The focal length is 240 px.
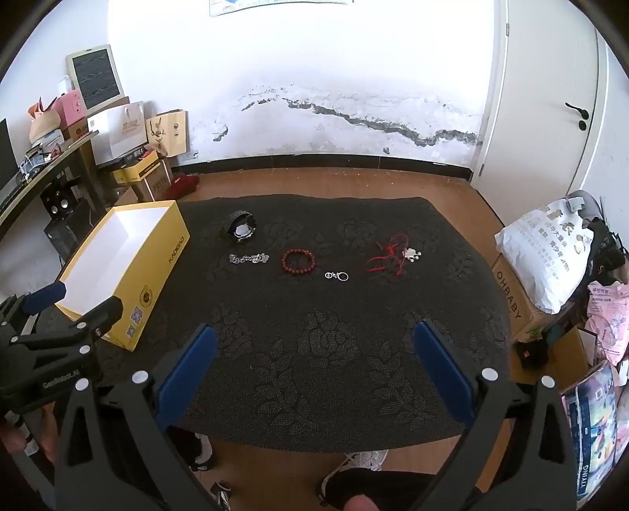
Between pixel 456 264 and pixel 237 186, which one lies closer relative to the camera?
pixel 456 264

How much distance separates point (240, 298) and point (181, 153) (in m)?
1.602

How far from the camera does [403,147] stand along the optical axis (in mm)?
1557

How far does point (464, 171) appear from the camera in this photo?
1.608m

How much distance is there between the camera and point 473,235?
1.199m

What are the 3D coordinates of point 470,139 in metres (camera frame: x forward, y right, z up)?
(1.418, 1.199, 0.916)

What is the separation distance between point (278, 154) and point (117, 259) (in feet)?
4.633

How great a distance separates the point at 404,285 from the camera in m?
0.420

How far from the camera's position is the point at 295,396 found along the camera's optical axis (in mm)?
292

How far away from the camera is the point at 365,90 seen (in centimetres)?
127.6

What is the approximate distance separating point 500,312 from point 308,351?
37.8 cm

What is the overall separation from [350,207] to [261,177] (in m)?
1.224

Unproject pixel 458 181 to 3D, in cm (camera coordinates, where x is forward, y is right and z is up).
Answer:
(163.0, 114.5, 61.3)

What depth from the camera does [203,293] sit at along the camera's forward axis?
0.411 m

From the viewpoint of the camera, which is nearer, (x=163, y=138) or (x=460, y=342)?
(x=460, y=342)

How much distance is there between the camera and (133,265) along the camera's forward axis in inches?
12.81

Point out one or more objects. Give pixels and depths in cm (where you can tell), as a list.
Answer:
- red bead bracelet (298, 261)
- white door (550, 99)
- black watch (241, 227): 49.5 cm
- white bag (547, 252)
- open yellow box (157, 259): 39.6 cm
- white charm (411, 254): 47.2 cm

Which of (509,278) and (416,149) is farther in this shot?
(416,149)
